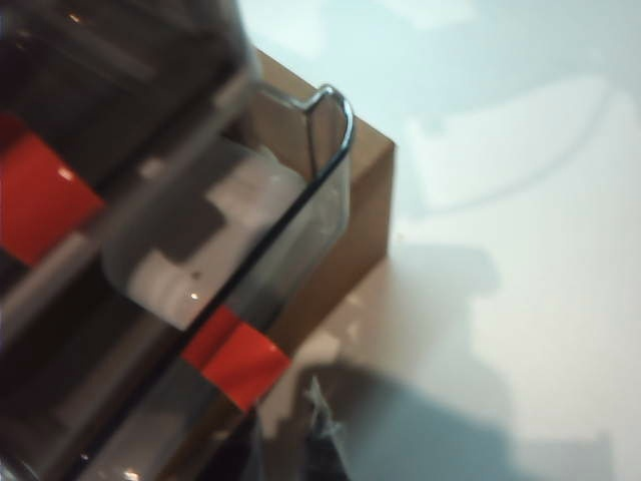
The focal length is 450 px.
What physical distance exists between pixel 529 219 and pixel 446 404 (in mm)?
111

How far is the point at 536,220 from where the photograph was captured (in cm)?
25.0

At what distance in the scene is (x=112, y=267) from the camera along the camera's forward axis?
0.376 ft

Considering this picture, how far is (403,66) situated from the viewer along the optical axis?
310mm

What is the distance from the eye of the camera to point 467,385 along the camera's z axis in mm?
213

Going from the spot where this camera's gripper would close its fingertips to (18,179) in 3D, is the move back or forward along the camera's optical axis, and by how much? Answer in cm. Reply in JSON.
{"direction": "back", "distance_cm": 2.2}

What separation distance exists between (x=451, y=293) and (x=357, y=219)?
0.265 ft

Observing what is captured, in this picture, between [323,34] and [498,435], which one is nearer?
[498,435]

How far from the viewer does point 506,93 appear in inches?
11.52

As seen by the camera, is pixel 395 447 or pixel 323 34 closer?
pixel 395 447

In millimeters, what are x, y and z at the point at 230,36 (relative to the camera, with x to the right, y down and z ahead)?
(-23, -49, 108)

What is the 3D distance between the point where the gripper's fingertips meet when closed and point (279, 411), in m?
0.128

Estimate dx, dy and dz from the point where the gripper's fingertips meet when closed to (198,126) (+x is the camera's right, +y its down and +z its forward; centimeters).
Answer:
(-2.1, -6.4, 0.9)

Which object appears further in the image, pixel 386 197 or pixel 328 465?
pixel 386 197

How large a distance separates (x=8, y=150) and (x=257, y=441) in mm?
68

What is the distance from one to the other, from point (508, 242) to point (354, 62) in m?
0.163

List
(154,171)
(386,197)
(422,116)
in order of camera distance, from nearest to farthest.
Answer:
1. (154,171)
2. (386,197)
3. (422,116)

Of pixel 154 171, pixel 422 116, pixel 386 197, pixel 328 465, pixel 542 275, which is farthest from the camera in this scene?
pixel 422 116

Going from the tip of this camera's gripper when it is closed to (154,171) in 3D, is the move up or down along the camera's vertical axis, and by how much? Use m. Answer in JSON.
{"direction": "up", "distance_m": 0.053}

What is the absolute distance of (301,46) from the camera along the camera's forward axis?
1.072 feet

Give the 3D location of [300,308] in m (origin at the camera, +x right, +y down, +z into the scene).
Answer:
(-0.012, 0.029, 0.195)

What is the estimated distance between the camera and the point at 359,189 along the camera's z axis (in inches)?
6.59

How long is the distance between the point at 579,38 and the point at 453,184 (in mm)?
151

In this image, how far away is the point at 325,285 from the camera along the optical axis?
20.2 centimetres

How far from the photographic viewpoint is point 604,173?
0.853 ft

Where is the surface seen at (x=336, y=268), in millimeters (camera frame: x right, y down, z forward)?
(3, 12, 198)

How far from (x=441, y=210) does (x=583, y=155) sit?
0.091 meters
